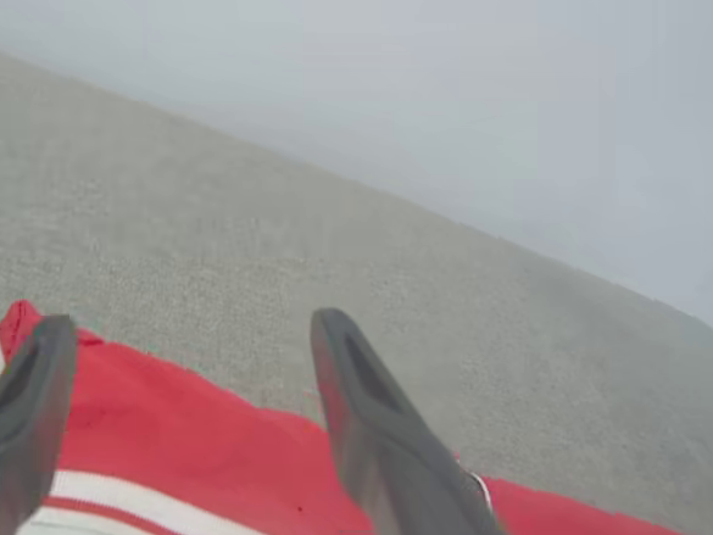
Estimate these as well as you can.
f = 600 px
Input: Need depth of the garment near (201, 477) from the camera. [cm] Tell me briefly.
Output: Close to 20.2cm.
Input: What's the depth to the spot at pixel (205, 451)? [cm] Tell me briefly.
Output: Roughly 20.5cm from the viewpoint.
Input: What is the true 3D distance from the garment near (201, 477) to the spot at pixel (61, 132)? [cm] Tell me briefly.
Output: ~22.9cm
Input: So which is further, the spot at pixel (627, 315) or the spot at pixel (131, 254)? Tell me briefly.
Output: The spot at pixel (627, 315) is further.
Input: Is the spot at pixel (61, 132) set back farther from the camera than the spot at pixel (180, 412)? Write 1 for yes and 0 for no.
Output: 1
